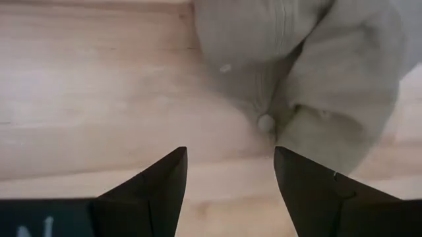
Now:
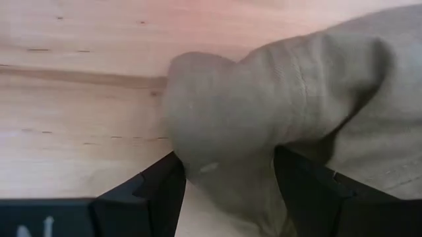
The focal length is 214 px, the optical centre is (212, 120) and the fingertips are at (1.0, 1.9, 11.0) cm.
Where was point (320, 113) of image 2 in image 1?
[294, 26]
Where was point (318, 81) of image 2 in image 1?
[293, 2]
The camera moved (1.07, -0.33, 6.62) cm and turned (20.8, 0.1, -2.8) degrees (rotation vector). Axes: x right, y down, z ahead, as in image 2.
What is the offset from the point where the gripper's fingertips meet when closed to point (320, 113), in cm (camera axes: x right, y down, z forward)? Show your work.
Match in image 1: (294, 26)
Lens distortion: small
Without the rotation = (294, 26) rotated by (-20.8, -0.1, 2.8) degrees = (289, 113)
Disparity in x = 289 - 320 = -31 px
Pixels from centre = 289 - 212 = 77 px
Depth = (focal length * move right - pixels from centre * move ahead) / disparity = (214 * 1.07 - 77 * 6.62) / (-31) = (228.98 - 509.74) / (-31) = -280.76 / (-31) = 9.1 cm
Right of the camera = (x - centre x) * depth / focal length = (320 - 212) * 9.1 / 214 = 4.6 cm
Down from the camera = (y - centre y) * depth / focal length = (113 - 120) * 9.1 / 214 = -0.3 cm
Offset = (right, down, depth) - fingertips = (4.6, -0.3, 9.1) - (1.0, 1.9, 11.0) = (3.6, -2.2, -1.9) cm
Would closing now pinch that exact spot? no
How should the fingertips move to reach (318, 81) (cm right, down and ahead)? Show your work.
Match in image 1: (293, 2)
Lens distortion: small
Without the rotation = (293, 2) rotated by (-20.8, -0.1, 2.8) degrees = (287, 93)
Disparity in x = 287 - 318 = -31 px
Pixels from centre = 287 - 212 = 75 px
Depth = (focal length * move right - pixels from centre * move ahead) / disparity = (214 * 1.07 - 75 * 6.62) / (-31) = (228.98 - 496.5) / (-31) = -267.52 / (-31) = 8.6 cm
Right of the camera = (x - centre x) * depth / focal length = (318 - 212) * 8.6 / 214 = 4.3 cm
Down from the camera = (y - centre y) * depth / focal length = (81 - 120) * 8.6 / 214 = -1.6 cm
Offset = (right, down, depth) - fingertips = (4.3, -1.6, 8.6) - (1.0, 1.9, 11.0) = (3.3, -3.5, -2.4) cm
Would closing now pinch that exact spot? no
